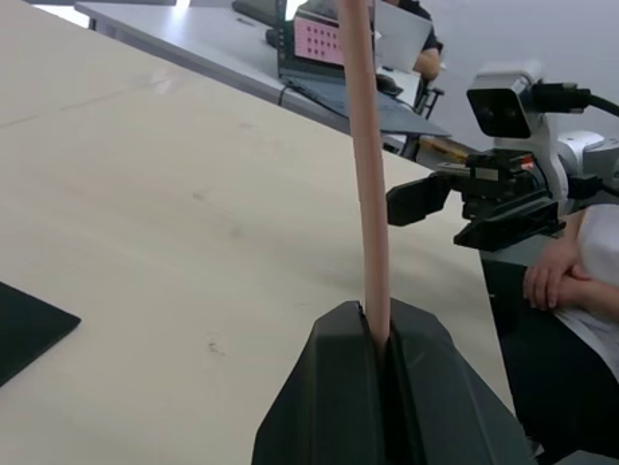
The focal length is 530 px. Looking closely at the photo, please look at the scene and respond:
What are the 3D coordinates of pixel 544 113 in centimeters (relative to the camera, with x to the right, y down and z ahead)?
(14.8, -7.5, 33.4)

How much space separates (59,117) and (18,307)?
23.1cm

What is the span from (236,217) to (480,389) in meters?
0.327

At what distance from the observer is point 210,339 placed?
26.4 centimetres

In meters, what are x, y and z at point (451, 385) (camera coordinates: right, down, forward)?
(0.018, 0.020, 0.066)

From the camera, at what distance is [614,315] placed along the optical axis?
0.875 metres

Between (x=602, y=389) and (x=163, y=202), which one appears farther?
(x=602, y=389)

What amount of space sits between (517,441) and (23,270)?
10.31 inches

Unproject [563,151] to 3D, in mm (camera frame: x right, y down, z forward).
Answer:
(175, -56, 363)

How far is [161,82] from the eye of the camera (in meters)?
0.596

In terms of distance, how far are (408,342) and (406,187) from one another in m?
0.321

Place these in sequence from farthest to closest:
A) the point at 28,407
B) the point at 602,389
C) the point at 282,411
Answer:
the point at 602,389 → the point at 28,407 → the point at 282,411

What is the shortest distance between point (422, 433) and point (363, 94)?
40 millimetres

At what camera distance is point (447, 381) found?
67 millimetres

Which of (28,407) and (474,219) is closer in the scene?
(28,407)

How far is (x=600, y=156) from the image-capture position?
1.185 feet

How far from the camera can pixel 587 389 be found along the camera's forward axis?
87.3 centimetres

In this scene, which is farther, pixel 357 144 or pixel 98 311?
pixel 98 311

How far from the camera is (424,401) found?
0.210ft

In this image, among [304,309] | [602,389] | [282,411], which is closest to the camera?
[282,411]

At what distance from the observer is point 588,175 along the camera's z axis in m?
0.367

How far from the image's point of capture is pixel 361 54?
0.204 ft

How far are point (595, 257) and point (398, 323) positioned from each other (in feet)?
3.170
